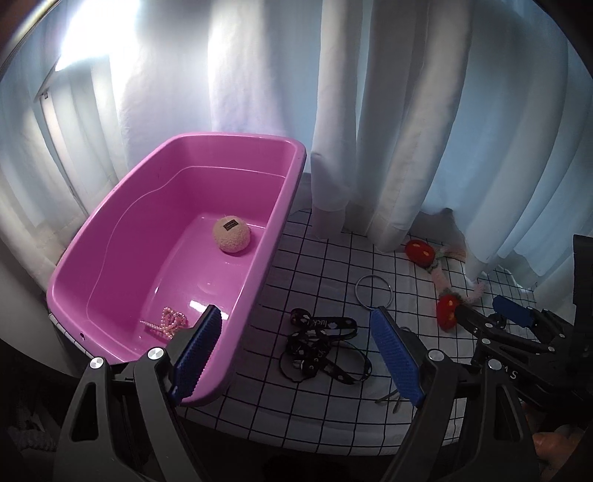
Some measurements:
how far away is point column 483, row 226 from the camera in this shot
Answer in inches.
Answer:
That's 12.6 inches.
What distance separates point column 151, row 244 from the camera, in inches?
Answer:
Looks like 13.0 inches.
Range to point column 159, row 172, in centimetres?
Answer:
The camera is 31.3 centimetres from point column 159, row 172.
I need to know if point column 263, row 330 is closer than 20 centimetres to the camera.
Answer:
no
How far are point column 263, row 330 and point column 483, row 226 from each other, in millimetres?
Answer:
I get 436 millimetres.
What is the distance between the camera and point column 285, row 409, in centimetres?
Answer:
Around 26.1 centimetres.
